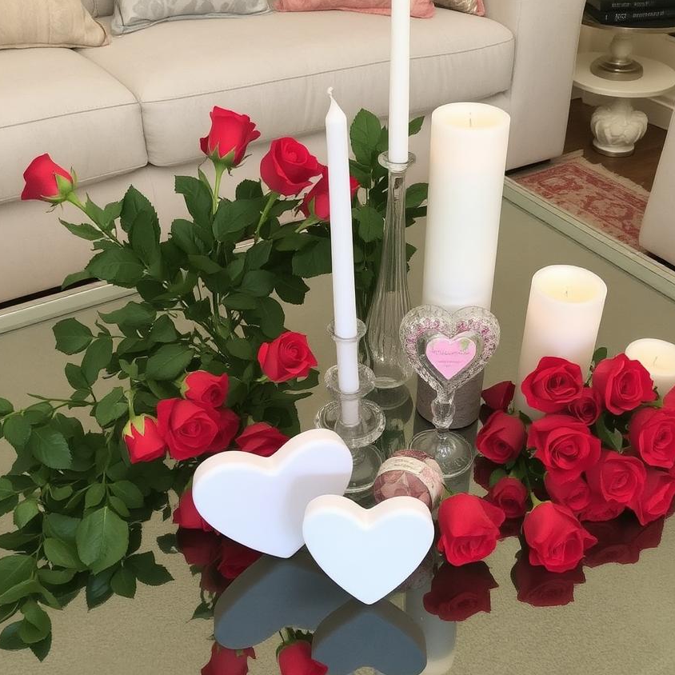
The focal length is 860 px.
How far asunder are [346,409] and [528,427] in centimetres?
20

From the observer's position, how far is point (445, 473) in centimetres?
88

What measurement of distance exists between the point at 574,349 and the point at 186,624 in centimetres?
45

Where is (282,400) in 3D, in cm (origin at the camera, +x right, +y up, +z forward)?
(-6, -7, 92)

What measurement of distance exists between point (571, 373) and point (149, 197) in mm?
1279

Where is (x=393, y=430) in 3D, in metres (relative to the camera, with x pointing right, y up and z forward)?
(0.06, -0.10, 0.95)

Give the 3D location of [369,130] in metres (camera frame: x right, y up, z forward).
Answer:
(0.03, 0.22, 0.92)

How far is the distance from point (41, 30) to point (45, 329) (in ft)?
3.28

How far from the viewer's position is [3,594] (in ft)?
2.53

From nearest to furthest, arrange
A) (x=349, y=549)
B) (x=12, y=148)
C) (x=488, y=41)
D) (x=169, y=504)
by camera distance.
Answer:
1. (x=349, y=549)
2. (x=169, y=504)
3. (x=12, y=148)
4. (x=488, y=41)

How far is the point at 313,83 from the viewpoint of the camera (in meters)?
1.86

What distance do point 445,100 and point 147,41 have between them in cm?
70

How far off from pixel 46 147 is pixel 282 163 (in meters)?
1.01

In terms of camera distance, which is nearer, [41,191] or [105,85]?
[41,191]

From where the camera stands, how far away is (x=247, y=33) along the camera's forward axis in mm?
1934

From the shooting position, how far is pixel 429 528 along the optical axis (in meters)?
0.69

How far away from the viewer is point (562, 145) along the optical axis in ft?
7.89

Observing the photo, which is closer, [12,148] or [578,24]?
[12,148]

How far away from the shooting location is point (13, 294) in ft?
5.92

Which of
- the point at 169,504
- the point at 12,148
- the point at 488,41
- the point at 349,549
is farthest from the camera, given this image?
the point at 488,41

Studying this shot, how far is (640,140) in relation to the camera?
264cm

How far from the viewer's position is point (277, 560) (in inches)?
31.8

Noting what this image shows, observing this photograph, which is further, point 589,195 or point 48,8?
point 589,195
